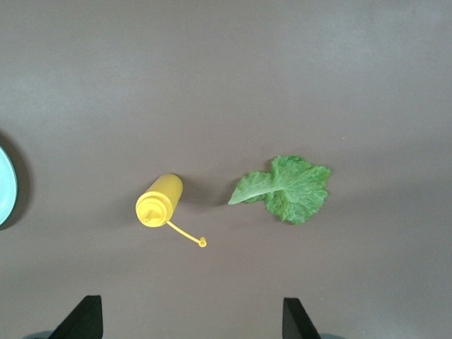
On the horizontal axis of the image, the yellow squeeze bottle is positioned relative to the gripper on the left.
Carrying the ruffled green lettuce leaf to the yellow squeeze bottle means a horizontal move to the left in the frame.
